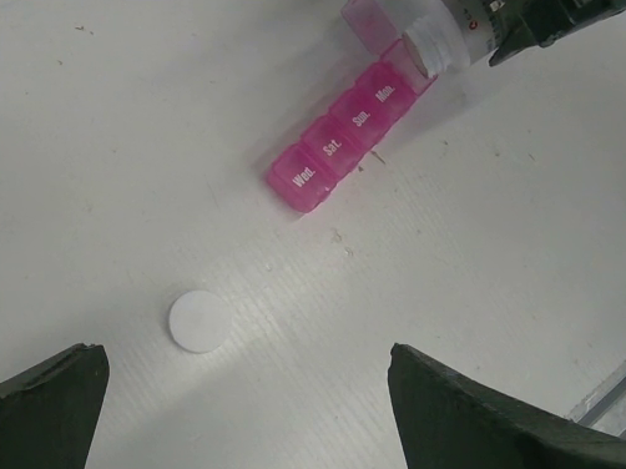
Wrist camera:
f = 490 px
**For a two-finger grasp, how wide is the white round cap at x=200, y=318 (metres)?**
0.038 m.

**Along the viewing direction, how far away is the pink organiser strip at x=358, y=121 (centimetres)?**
32.1 cm.

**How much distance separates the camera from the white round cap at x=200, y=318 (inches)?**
12.1 in.

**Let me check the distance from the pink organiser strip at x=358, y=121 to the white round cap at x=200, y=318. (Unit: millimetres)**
166 mm.

